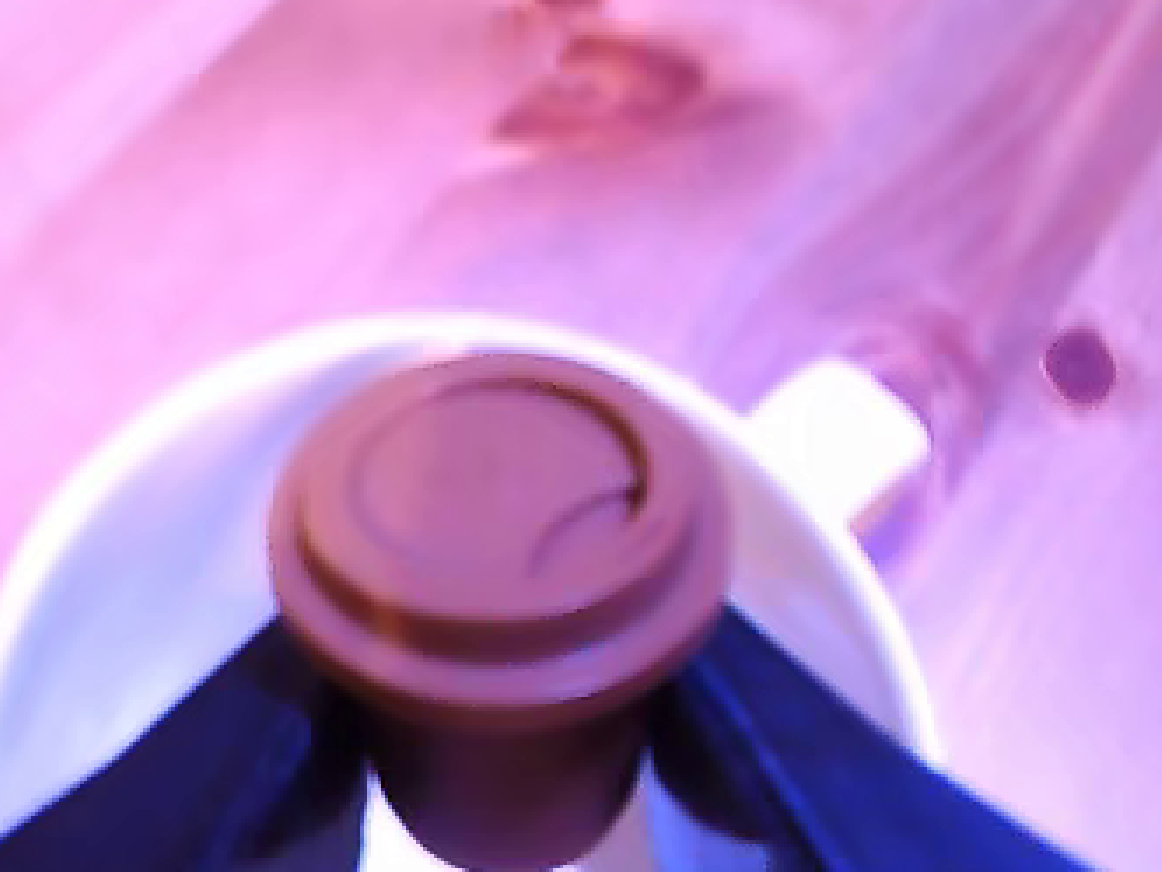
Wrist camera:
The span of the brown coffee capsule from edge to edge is 2.6 centimeters.
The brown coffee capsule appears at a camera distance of 9.5 centimeters.
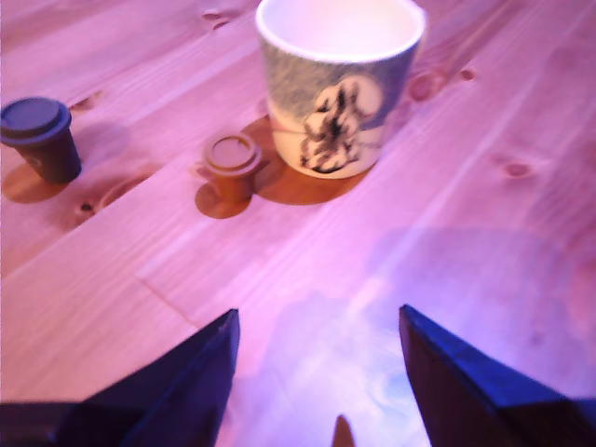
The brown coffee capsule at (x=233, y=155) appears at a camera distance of 22.2 centimeters.
